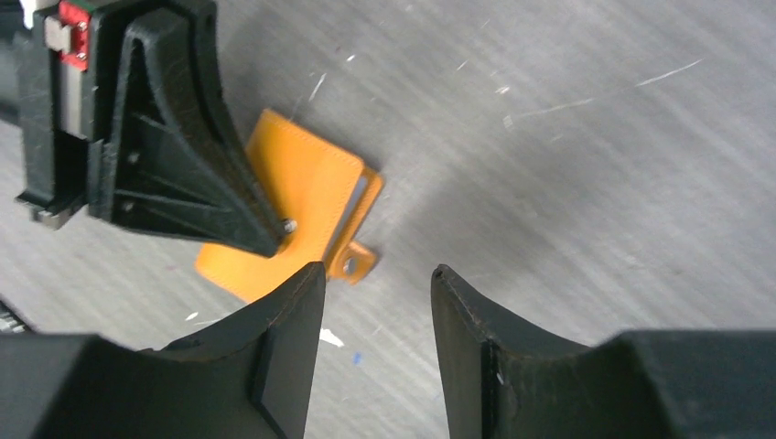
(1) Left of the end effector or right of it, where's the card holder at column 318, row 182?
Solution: Left for the card holder at column 318, row 182.
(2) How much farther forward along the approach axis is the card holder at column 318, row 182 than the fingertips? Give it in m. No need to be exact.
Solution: 0.07 meters along the approach axis.
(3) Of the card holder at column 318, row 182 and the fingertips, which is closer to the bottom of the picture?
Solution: The fingertips are nearer the bottom of the picture than the card holder at column 318, row 182.
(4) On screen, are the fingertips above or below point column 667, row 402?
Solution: The fingertips appear above point column 667, row 402 in the camera image.
